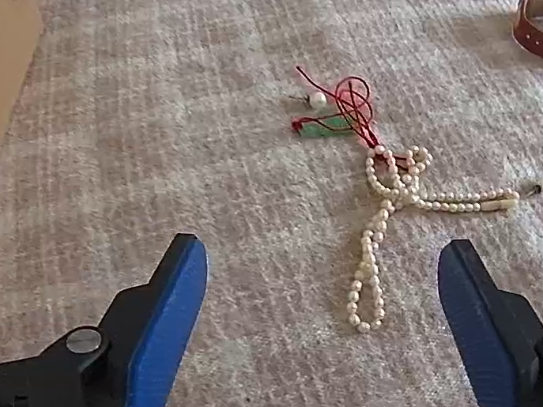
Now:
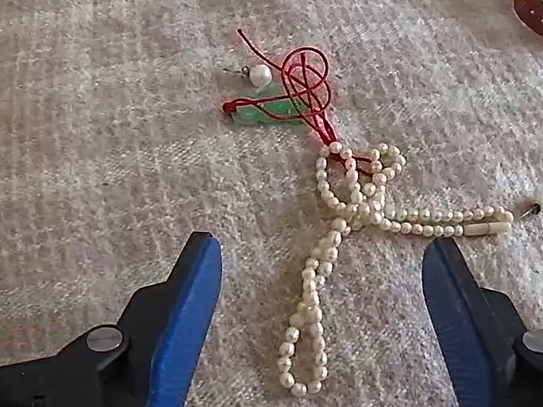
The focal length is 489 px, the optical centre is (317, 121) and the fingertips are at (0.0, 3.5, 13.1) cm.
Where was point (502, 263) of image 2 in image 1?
[512, 230]
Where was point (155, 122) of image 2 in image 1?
[240, 138]
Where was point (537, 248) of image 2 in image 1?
[540, 219]
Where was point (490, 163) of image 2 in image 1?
[498, 157]
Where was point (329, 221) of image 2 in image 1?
[378, 202]
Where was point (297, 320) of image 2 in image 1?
[359, 275]
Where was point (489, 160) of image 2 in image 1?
[498, 154]
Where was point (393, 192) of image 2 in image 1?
[424, 181]
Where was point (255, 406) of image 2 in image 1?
[331, 341]
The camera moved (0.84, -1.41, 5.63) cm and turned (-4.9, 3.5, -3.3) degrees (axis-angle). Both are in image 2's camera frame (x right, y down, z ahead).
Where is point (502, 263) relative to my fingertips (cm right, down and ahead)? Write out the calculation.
In image 1: (512, 230)
Lens distortion: significant, but it mostly cancels in the depth
Without the rotation = (512, 230) rotated by (4.9, -3.5, 3.3) degrees = (470, 195)
Disparity in y = 195 - 263 = -68 px
Pixels from centre = 195 - 121 = 74 px
Depth = (focal length * move down - pixels from centre * move ahead) / disparity = (489 * (-1.41) - 74 * 5.63) / (-68) = (-689.49 - 416.62) / (-68) = -1106.11 / (-68) = 16.3 cm
Right of the camera ~ 6.7 cm
Down from the camera ~ 5.2 cm
Offset = (right, down, depth) - fingertips = (6.7, 5.2, 16.3) - (0.0, 3.5, 13.1) = (6.7, 1.7, 3.2) cm
Would the fingertips close on that exact spot? no
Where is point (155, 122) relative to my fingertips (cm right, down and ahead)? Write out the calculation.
In image 1: (240, 138)
Lens distortion: too large to triangulate
Estimated depth ~ 16.8 cm
Right of the camera ~ -5.8 cm
Down from the camera ~ 0.1 cm
Offset = (right, down, depth) - fingertips = (-5.8, 0.1, 16.8) - (0.0, 3.5, 13.1) = (-5.8, -3.4, 3.7) cm
Would the fingertips close on that exact spot? no
